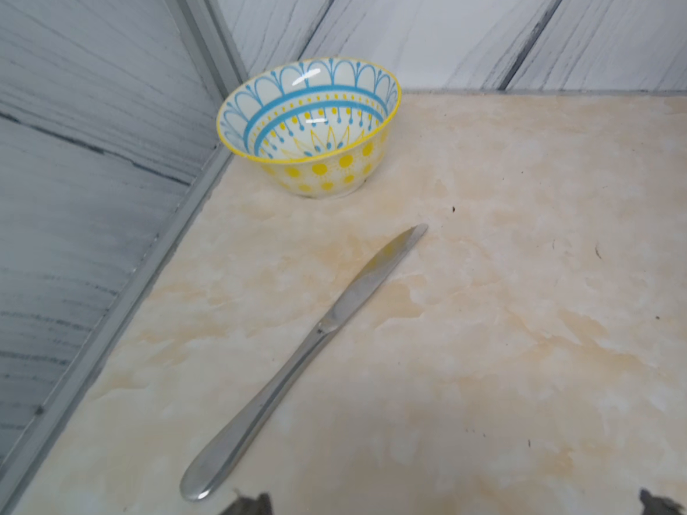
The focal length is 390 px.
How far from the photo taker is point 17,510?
208 millimetres

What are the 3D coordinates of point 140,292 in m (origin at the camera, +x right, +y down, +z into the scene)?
(-0.132, 0.025, 0.307)

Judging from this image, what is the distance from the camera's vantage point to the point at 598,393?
0.17 m

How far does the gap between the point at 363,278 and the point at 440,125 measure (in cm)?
17.1

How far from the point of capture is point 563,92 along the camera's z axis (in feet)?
1.11

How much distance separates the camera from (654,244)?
0.684ft

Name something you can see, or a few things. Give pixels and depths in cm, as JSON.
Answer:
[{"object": "knife", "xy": [300, 363], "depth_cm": 21.2}, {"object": "bowl", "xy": [309, 127], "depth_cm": 34.0}]

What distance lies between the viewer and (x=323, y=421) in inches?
7.61

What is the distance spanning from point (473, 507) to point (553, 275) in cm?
12.9

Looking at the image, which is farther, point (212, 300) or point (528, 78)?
point (528, 78)

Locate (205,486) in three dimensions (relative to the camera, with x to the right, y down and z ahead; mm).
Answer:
(-58, 96, 187)

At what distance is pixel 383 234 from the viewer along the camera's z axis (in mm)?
263

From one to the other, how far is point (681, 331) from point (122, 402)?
296mm

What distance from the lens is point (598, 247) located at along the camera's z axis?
0.711 ft

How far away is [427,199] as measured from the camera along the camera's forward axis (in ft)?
0.91

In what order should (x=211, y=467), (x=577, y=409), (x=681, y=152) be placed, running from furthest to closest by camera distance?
1. (x=681, y=152)
2. (x=211, y=467)
3. (x=577, y=409)

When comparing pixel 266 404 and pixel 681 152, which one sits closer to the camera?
pixel 266 404

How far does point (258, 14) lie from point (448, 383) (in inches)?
14.17
